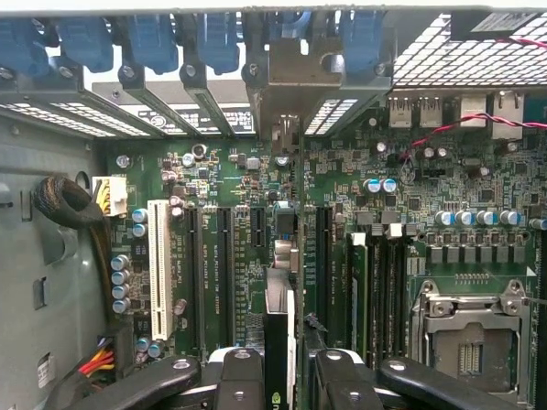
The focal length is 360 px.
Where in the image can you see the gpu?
[280, 348]

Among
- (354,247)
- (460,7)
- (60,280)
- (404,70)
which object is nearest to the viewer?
(460,7)

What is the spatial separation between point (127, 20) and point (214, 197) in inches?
5.35

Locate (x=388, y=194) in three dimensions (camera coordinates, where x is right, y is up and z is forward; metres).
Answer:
(0.072, 0.007, 0.228)

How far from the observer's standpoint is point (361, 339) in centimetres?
22.5

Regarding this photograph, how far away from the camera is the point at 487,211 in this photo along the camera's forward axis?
22.3 cm

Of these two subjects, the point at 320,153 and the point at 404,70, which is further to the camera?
the point at 320,153

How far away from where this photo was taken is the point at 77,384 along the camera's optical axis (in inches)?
6.94

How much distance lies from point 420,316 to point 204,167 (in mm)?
159

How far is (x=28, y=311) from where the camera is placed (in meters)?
0.161

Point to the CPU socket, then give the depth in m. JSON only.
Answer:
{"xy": [473, 343], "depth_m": 0.230}

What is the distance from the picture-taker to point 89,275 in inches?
8.40

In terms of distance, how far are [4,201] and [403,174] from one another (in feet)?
0.691

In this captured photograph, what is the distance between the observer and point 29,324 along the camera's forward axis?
16.0 cm

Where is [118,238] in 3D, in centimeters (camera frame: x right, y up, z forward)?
(-9.8, -2.1, 22.6)

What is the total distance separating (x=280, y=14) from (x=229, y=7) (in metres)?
0.033

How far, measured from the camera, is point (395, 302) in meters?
0.228

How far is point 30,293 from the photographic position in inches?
6.37

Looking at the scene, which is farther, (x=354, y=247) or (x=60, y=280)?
(x=354, y=247)
